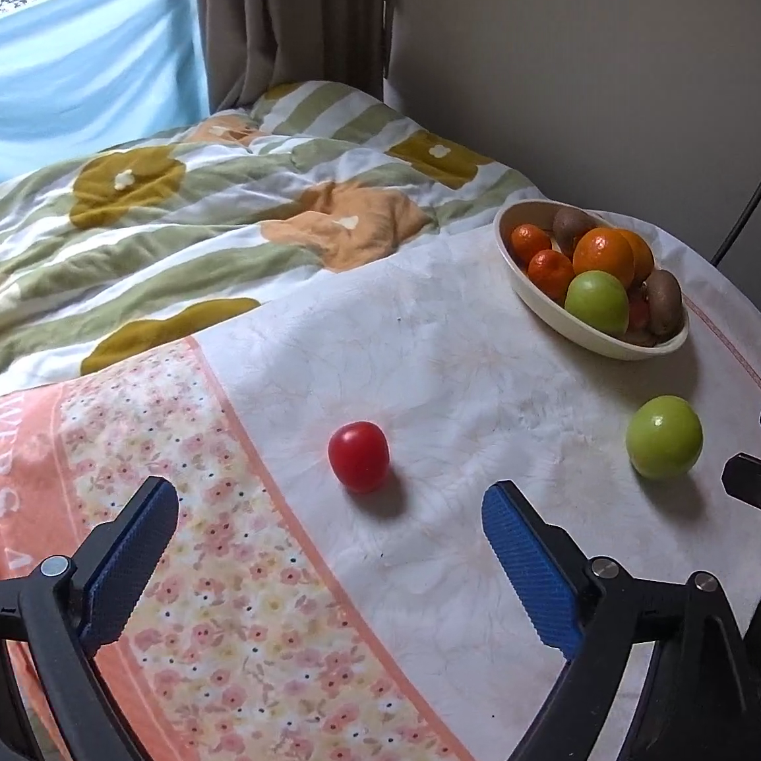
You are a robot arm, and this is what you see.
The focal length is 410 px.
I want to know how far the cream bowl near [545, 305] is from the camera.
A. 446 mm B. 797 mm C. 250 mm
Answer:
C
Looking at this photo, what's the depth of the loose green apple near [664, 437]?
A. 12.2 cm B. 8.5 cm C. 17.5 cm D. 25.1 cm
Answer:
C
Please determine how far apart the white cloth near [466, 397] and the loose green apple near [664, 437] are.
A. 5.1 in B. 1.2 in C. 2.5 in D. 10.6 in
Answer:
A
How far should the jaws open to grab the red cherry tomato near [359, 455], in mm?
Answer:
30 mm
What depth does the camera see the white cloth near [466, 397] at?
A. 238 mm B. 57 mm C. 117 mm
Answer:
A
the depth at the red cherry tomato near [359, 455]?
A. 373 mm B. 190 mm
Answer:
B
